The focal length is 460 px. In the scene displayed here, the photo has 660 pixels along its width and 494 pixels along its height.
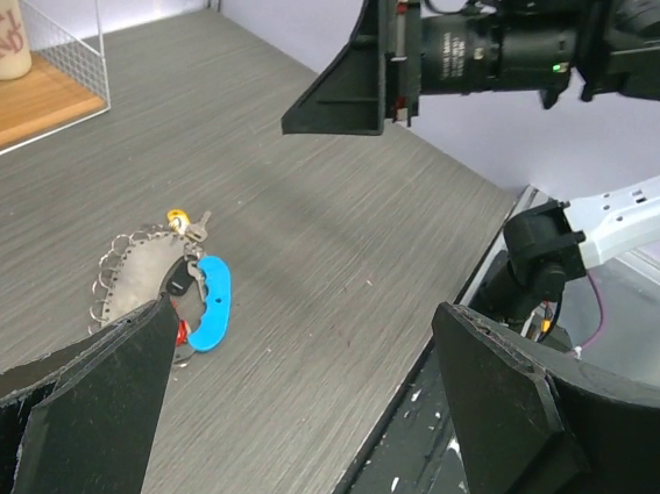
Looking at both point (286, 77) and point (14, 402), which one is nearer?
point (14, 402)

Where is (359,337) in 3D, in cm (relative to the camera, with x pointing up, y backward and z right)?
(-9.9, -49.7, 3.1)

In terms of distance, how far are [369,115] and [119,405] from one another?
26.9 centimetres

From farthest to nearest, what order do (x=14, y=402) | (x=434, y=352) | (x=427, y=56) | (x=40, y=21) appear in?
(x=40, y=21) → (x=434, y=352) → (x=427, y=56) → (x=14, y=402)

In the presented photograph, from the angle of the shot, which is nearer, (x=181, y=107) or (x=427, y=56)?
(x=427, y=56)

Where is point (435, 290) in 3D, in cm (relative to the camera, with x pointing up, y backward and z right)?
(-5.4, -57.8, 13.3)

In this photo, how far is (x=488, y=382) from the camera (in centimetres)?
10.8

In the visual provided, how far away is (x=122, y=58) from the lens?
2.359 feet

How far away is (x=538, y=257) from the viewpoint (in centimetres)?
47.2

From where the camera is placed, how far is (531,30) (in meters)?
0.314

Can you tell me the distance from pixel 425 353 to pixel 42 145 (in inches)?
20.58

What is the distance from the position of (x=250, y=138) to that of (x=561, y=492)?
65.1 centimetres

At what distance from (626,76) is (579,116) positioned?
1.395ft

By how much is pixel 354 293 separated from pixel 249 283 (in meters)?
0.123

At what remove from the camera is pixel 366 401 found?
45.0cm

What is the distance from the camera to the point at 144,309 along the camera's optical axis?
0.429 ft

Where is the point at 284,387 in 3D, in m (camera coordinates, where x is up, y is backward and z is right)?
(-0.136, -0.436, -0.044)

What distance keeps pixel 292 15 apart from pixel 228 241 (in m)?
0.538

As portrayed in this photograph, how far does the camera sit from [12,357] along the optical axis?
38.3 centimetres

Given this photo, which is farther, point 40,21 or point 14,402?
point 40,21

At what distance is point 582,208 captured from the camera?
475mm

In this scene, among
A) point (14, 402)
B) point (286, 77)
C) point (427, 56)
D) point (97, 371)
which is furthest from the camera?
point (286, 77)

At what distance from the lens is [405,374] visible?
1.583 ft
